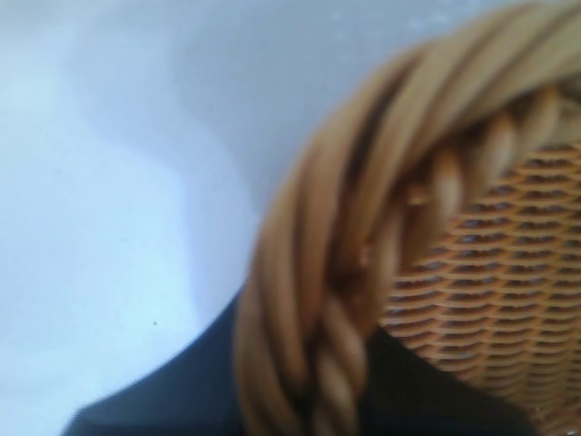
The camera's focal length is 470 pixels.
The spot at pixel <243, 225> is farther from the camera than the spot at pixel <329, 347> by 6cm.
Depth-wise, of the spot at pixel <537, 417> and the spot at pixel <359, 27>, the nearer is the spot at pixel <359, 27>.
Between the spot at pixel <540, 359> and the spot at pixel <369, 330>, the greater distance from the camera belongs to the spot at pixel <540, 359>.
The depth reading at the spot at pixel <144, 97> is 13cm.
